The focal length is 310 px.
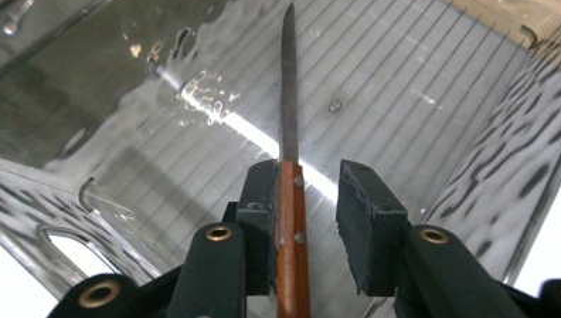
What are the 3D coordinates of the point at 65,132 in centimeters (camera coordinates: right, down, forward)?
(-9.2, -1.1, 13.0)

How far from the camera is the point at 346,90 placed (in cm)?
18.2

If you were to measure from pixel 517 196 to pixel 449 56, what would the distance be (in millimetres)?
121

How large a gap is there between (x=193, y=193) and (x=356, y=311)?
3.85 inches

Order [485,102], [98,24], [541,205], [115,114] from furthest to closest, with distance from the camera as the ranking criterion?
[485,102] → [115,114] → [98,24] → [541,205]

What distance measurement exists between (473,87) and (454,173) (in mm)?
59

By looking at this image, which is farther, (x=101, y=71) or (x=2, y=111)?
(x=101, y=71)

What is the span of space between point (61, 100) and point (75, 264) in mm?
63

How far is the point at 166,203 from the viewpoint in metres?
0.157

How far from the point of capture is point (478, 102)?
0.182m

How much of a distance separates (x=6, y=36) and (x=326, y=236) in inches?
5.91

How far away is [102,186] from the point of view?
0.518 ft

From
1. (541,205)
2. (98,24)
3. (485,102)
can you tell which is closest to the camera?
(541,205)

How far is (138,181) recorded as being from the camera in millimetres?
160

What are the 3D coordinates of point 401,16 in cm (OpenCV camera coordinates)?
(7.8, -9.2, 20.0)

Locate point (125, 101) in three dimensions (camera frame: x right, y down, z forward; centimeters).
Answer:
(-7.5, -2.8, 14.9)

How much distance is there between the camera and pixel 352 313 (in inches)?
5.63

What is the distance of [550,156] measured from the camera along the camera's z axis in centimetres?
10.0

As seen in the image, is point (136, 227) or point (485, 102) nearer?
point (136, 227)

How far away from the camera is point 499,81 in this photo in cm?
18.7

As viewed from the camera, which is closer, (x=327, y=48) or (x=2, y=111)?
(x=2, y=111)

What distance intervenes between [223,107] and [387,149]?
0.310ft

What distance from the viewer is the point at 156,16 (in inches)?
5.16
